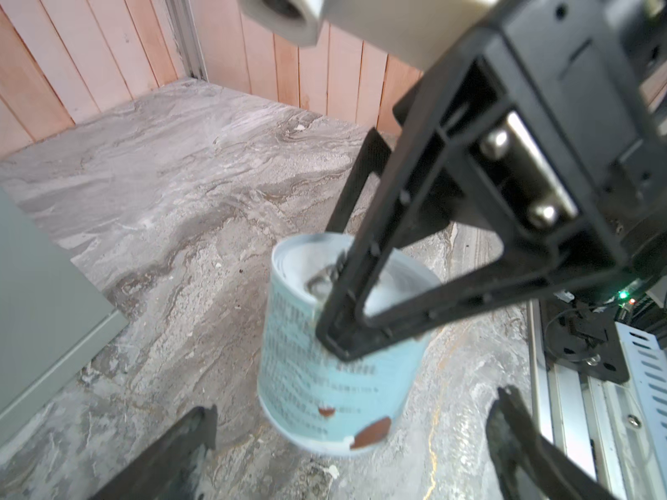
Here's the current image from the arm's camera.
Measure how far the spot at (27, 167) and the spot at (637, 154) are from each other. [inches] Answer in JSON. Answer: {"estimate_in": 23.8}
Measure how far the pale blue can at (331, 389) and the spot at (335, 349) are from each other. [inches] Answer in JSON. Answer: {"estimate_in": 0.9}
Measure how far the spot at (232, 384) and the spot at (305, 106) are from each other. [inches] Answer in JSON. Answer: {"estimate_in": 23.2}
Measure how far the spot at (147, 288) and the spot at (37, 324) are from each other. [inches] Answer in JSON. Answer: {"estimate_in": 3.7}
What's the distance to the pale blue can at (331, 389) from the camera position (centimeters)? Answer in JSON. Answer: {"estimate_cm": 9.9}
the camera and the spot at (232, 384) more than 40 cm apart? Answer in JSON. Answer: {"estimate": false}
